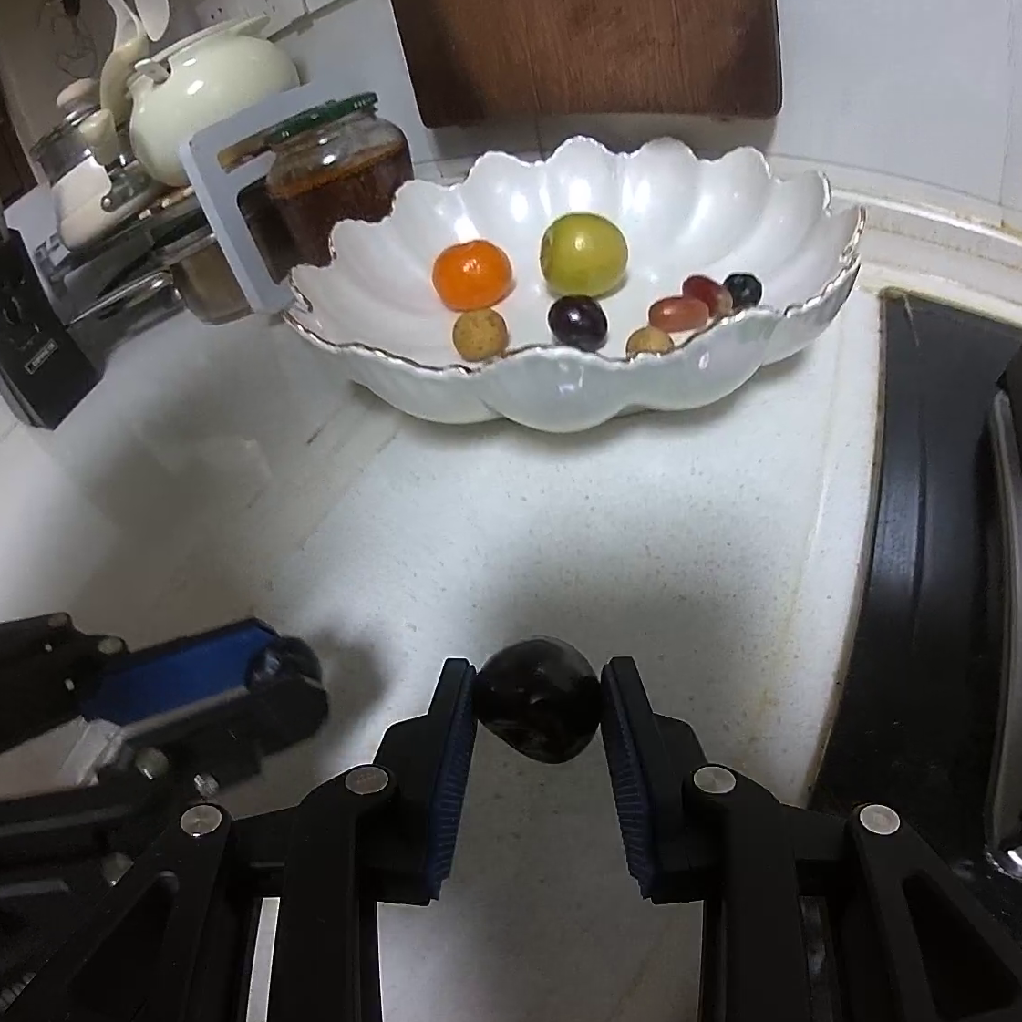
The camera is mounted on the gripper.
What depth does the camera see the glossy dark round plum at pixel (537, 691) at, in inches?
4.5 in
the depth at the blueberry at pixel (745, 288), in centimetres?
25.1 cm
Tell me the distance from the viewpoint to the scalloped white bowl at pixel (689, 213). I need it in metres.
0.315 m
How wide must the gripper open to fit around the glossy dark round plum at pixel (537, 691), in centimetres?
2.8 cm
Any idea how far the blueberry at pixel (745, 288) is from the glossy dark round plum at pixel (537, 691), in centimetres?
22.9 cm
